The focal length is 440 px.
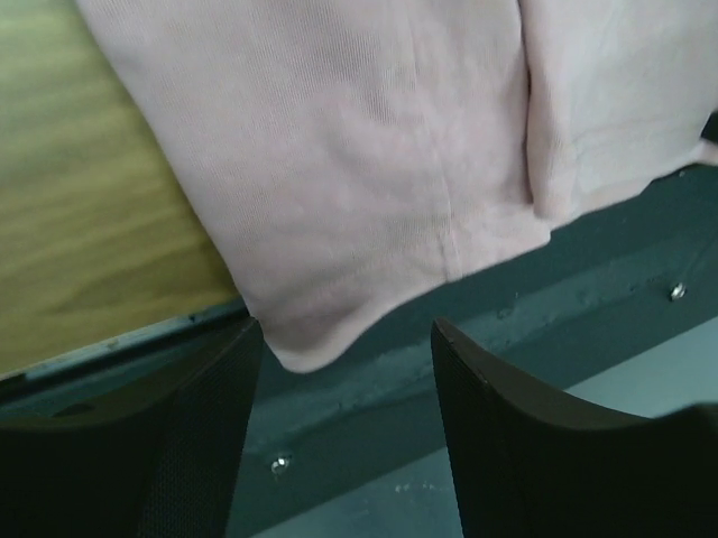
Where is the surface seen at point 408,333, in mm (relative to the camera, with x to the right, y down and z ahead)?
(21, 26, 196)

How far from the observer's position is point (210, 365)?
0.10 metres

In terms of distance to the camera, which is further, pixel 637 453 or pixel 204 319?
pixel 204 319

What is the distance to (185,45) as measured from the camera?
0.11 metres

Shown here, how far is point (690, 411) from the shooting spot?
0.122ft

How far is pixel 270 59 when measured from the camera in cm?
12.1

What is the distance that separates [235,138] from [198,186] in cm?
1.8

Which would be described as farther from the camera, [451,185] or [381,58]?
[451,185]

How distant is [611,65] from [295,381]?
17.6 cm

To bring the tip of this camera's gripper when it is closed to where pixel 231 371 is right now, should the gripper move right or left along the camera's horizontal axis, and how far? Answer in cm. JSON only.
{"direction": "left", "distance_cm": 2.9}

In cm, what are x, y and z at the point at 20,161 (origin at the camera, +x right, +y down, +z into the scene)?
(-8.7, -2.9, 11.1)

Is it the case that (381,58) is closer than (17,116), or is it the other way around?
(17,116)

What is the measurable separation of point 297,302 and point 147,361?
57 mm

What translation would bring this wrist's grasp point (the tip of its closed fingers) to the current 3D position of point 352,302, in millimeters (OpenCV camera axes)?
(3, -8, 17)

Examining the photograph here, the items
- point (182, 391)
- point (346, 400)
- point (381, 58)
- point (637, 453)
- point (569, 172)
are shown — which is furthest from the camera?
point (346, 400)

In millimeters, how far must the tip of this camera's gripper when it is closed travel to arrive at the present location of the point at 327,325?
17

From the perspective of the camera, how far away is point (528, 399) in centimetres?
8.0

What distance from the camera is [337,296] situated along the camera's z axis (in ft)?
0.53

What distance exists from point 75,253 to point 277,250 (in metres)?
0.06

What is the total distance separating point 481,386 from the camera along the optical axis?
8.9 cm

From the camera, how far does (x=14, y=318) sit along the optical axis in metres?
0.13

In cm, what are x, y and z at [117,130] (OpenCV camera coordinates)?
(-6.5, -3.8, 11.6)

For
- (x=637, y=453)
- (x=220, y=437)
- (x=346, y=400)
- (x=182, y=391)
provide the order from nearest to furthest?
(x=637, y=453) < (x=182, y=391) < (x=220, y=437) < (x=346, y=400)

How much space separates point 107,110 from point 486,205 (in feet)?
0.42

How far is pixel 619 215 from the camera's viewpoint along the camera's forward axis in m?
0.21

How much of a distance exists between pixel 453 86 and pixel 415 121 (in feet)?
0.06

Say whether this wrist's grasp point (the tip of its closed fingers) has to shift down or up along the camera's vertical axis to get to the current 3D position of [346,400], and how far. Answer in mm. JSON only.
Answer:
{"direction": "down", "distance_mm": 39}
